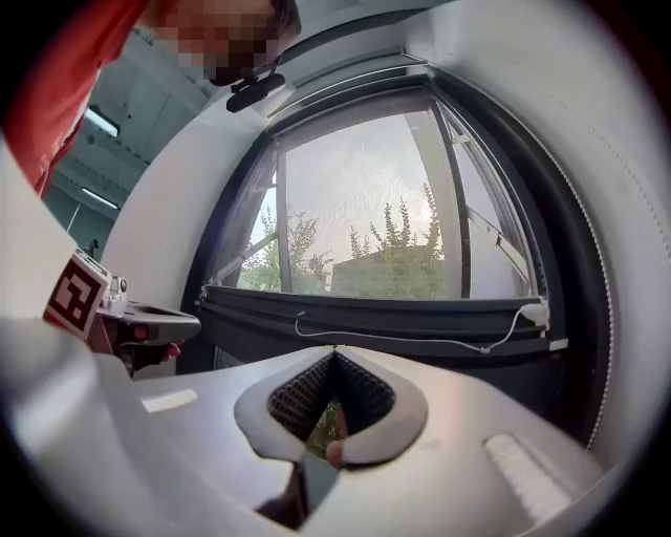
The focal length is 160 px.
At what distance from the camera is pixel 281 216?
660 millimetres

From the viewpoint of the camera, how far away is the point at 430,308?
0.475ft

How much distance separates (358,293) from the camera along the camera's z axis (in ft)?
1.90

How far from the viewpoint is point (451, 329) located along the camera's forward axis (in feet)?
0.44

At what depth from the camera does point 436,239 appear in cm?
45.3

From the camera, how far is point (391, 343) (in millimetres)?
154

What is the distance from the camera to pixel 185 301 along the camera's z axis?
1.118ft

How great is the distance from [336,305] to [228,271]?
433 millimetres

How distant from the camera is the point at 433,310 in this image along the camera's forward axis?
5.68 inches

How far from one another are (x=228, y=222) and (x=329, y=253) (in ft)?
1.22

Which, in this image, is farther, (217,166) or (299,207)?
(299,207)

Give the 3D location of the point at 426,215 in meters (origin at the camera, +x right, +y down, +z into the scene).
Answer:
(0.306, -0.170, 0.459)

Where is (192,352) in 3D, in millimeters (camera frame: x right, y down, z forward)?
(-393, 240, 335)

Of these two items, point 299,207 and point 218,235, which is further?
point 299,207

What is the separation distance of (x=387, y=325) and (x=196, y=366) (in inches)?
20.84

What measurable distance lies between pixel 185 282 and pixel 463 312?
576 mm

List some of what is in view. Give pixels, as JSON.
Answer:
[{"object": "thin white cord", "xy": [420, 340]}]

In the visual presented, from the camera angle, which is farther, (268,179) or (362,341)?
(268,179)
